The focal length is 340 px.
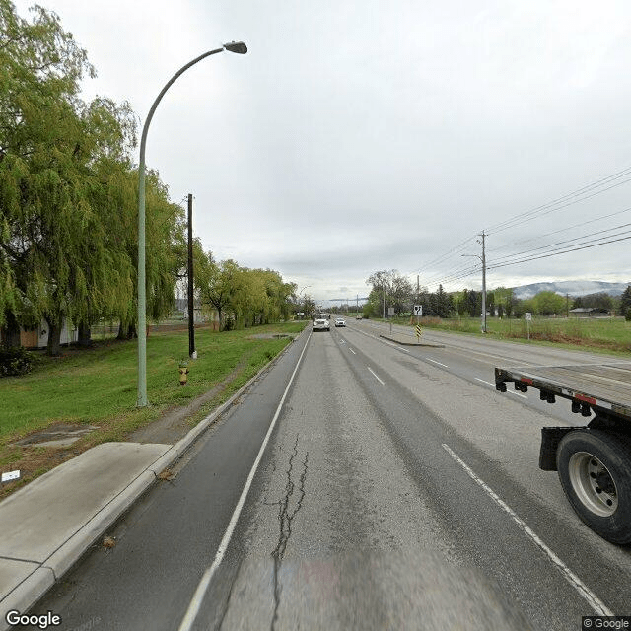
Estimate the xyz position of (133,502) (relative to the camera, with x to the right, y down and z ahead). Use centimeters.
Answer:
(-231, 237, 438)

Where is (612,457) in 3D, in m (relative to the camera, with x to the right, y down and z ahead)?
(2.94, 1.41, 3.40)

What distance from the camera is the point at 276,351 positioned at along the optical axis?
2130cm

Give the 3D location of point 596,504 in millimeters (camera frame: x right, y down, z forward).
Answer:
(3054, 2048, 3734)

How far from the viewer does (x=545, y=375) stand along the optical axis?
5051 mm

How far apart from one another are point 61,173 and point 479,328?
40951 millimetres

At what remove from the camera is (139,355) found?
818 centimetres

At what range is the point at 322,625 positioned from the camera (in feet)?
8.45

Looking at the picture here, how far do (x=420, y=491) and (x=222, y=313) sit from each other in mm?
43937

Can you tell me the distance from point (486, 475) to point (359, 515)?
208 centimetres

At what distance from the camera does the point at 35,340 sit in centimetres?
2759

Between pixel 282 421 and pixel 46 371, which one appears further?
pixel 46 371

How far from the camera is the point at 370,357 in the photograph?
18.8 meters

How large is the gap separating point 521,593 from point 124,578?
3437mm

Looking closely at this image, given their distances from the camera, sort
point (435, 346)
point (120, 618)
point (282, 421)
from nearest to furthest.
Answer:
point (120, 618) → point (282, 421) → point (435, 346)

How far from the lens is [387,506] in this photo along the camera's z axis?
420 centimetres

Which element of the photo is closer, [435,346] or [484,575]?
[484,575]

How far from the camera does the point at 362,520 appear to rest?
3934 millimetres

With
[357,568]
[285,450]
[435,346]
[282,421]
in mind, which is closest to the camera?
[357,568]

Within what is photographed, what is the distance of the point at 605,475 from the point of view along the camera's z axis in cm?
365

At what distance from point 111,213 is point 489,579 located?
18.9 m

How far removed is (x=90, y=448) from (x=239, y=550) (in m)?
4.05

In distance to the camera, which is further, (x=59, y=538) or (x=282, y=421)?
(x=282, y=421)
